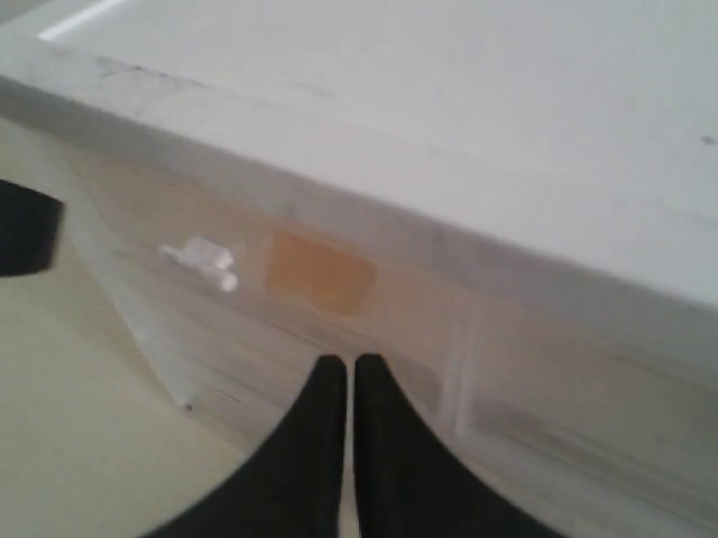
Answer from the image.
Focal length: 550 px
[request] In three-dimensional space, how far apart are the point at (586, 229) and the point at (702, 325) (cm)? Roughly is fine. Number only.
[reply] 2
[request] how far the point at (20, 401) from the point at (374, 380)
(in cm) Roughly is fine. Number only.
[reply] 34
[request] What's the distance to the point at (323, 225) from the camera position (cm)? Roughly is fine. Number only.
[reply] 12
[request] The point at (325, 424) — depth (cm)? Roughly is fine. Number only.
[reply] 9
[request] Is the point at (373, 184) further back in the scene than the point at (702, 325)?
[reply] Yes
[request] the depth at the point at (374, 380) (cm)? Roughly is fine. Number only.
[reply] 10
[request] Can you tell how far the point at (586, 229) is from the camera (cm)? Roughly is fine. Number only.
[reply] 10
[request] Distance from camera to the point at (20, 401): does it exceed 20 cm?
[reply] Yes
